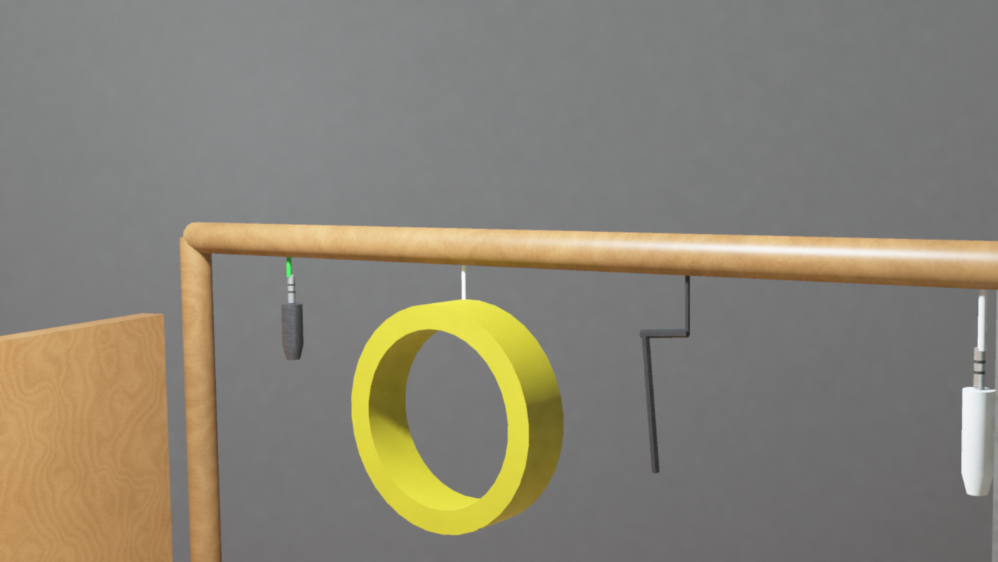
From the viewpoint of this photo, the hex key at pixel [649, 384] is 0.51 m away.
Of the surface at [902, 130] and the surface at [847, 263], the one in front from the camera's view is the surface at [847, 263].
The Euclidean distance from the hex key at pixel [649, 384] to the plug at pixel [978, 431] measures 0.13 m.
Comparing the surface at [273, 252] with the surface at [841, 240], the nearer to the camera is the surface at [841, 240].
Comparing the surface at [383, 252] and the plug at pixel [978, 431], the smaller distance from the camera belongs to the plug at pixel [978, 431].
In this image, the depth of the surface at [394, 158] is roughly 3.52 m.
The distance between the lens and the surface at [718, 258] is 0.48 m.
